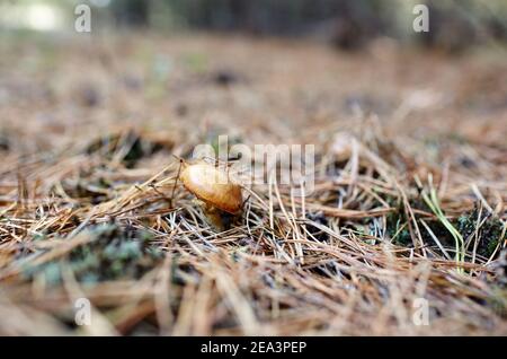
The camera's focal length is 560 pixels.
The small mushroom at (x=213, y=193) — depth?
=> about 31.4 cm
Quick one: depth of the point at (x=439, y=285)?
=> about 29.0 cm
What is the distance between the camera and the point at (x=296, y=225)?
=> about 35.4 cm
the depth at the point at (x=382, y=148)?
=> about 46.0 cm
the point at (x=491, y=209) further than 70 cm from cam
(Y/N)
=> N
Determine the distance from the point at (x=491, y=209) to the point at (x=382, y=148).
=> about 11.4 cm
